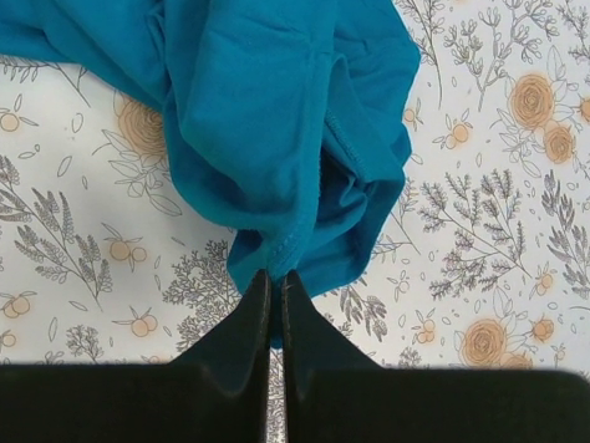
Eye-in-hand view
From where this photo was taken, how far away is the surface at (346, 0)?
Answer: Around 11.0 inches
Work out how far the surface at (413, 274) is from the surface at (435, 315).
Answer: Around 1.4 inches
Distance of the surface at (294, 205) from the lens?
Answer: Around 6.2 inches
